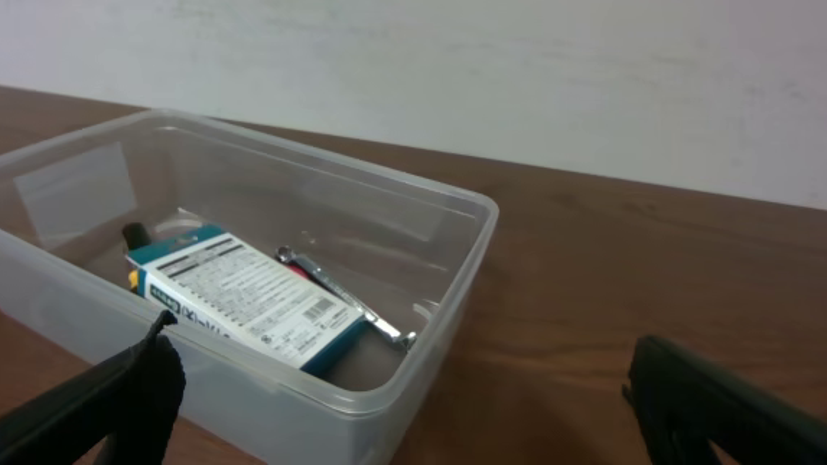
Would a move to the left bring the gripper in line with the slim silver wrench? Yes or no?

Yes.

